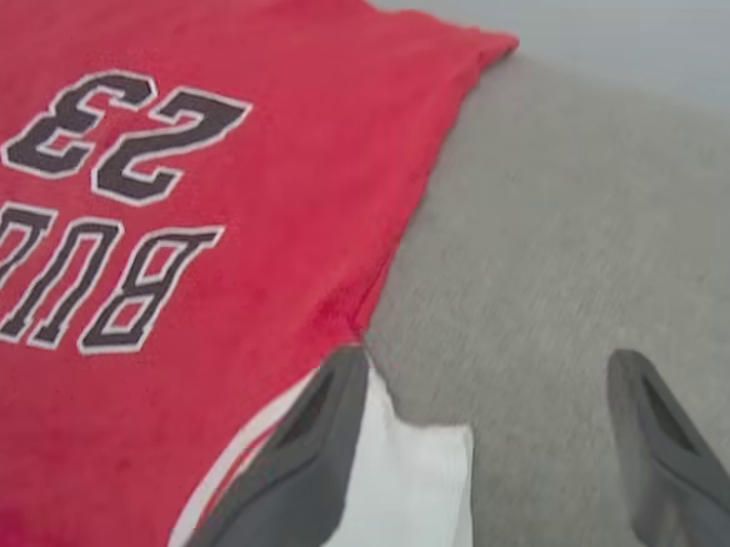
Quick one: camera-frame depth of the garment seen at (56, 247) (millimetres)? Approx. 286 mm
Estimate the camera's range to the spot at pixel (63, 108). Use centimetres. Approx. 33.7 cm
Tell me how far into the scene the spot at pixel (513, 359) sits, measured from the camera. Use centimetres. Approx. 23.8 cm
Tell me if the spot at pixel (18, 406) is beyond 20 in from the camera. No
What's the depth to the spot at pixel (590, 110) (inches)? Approx. 12.6 in
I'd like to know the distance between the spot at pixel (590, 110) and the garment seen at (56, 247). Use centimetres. Approx. 26.4 cm
